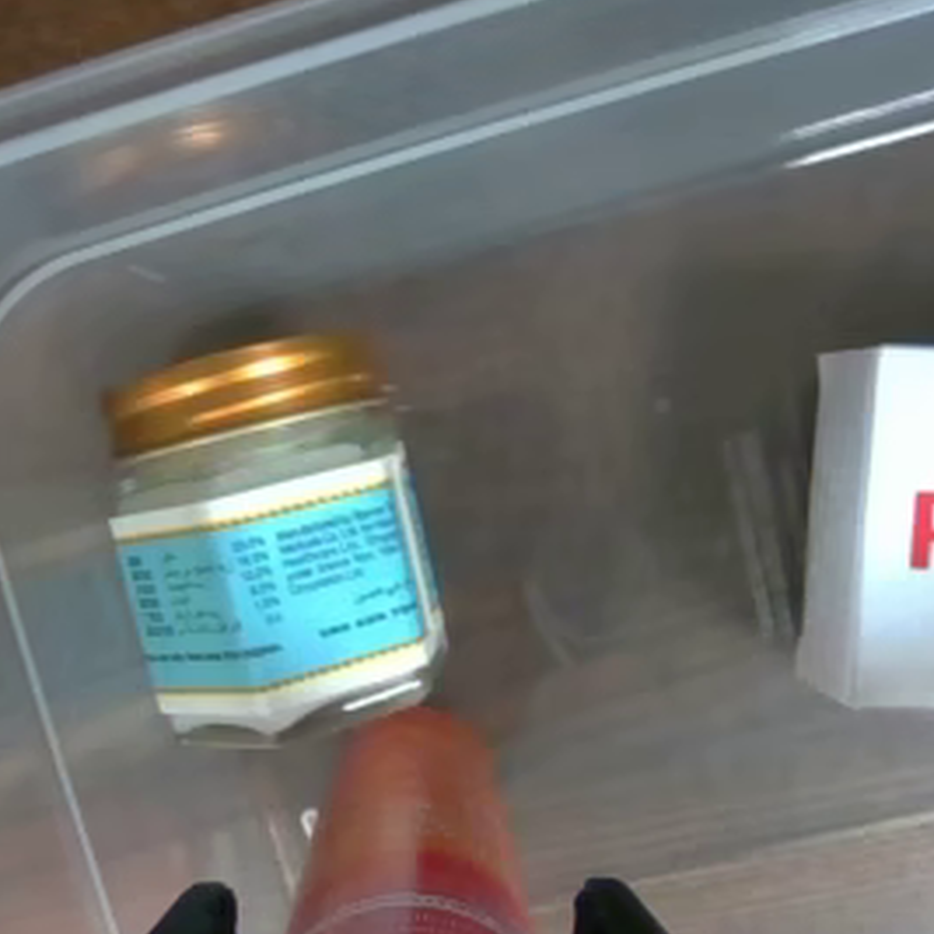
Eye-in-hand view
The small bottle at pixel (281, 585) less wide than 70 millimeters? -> Yes.
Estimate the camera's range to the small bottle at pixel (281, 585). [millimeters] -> 147 millimeters, roughly.
